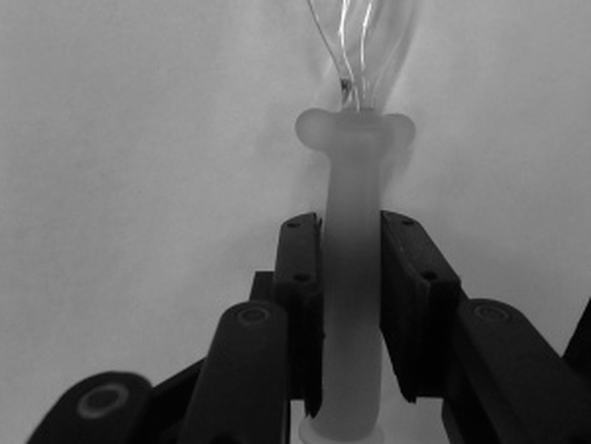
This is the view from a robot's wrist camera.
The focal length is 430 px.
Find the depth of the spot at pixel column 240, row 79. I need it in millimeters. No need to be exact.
about 106 millimeters
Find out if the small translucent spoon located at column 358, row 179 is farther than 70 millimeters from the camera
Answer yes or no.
yes
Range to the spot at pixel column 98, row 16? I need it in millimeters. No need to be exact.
about 105 millimeters
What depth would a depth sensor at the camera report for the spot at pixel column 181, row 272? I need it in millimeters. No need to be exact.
about 113 millimeters
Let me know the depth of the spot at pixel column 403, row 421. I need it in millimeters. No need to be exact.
about 110 millimeters
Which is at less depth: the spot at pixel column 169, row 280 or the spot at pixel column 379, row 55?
the spot at pixel column 379, row 55
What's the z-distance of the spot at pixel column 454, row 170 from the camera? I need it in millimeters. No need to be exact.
about 107 millimeters
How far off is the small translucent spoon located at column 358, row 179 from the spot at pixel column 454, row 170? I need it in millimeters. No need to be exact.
about 35 millimeters
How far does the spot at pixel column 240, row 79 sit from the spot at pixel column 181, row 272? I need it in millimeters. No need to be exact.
about 52 millimeters
